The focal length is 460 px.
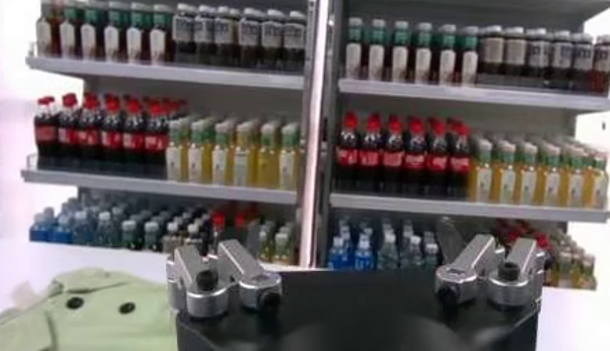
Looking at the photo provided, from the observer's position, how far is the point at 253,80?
1.442 meters

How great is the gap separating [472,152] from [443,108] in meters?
0.294

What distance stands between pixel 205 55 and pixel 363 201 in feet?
2.242

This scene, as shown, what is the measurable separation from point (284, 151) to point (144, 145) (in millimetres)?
450

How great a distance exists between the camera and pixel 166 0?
5.793 ft

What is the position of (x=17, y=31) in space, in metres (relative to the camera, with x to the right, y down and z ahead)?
(-1.315, -0.668, 2.248)

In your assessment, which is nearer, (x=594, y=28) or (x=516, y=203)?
(x=516, y=203)

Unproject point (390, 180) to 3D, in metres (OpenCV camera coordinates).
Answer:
(0.276, 0.015, 1.448)

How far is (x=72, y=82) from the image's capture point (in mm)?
2074

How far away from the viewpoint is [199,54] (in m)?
1.498

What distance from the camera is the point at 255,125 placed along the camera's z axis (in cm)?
152.9

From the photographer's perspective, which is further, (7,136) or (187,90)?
(7,136)

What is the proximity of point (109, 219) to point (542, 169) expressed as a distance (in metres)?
1.405

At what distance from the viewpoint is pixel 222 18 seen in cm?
148.2

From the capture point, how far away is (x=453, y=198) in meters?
1.417

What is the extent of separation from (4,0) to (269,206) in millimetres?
1631

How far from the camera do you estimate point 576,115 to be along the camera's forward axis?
5.324 feet

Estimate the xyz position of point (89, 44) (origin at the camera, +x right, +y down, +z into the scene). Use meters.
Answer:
(-0.682, -0.418, 1.534)

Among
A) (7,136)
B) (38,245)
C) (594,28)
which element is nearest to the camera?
(38,245)

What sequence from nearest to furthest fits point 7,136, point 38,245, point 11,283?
point 11,283, point 38,245, point 7,136

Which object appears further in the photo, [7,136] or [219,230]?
[7,136]

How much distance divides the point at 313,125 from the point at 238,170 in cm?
32.2

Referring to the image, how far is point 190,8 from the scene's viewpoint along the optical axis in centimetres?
150.7
